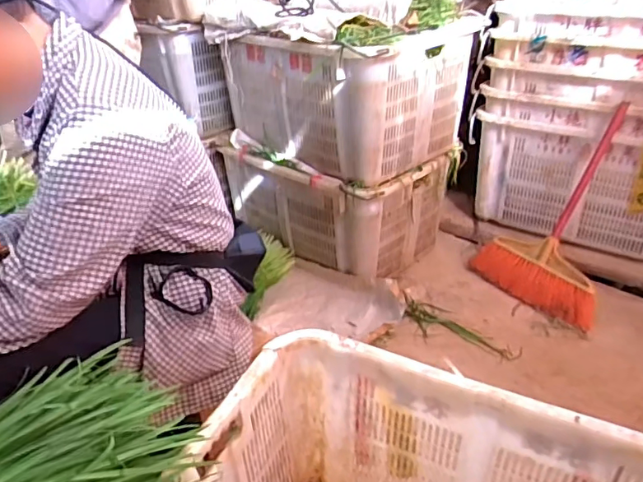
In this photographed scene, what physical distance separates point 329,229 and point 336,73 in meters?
0.430

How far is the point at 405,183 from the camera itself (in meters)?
1.343

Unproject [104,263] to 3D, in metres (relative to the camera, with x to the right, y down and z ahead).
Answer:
(-0.309, 0.032, 0.729)

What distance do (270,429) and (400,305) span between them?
1.985 ft

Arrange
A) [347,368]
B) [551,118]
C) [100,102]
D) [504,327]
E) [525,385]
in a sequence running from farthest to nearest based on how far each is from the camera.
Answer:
[551,118] → [504,327] → [525,385] → [347,368] → [100,102]

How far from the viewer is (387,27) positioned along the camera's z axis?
1255mm

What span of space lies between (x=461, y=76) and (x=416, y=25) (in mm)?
193

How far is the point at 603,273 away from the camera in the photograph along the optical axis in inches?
62.31

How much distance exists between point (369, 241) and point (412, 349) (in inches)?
11.81

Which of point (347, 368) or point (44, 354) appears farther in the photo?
point (347, 368)

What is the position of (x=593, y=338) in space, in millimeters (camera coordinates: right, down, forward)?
(663, 238, 1310)

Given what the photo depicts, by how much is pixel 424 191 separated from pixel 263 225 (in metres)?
0.507

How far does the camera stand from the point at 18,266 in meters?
0.674

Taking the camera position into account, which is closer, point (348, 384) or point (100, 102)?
point (100, 102)

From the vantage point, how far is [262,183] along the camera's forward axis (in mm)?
1546

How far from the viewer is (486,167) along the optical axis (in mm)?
1630

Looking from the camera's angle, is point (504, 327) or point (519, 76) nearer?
point (504, 327)

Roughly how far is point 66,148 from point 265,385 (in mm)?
437

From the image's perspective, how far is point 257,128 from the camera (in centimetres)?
148.4

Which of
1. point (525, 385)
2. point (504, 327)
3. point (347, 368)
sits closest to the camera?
point (347, 368)

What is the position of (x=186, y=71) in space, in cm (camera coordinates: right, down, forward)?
(-40.5, -50.9, 154.9)

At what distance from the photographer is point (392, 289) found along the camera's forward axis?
1.367 meters

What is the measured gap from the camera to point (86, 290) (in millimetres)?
723
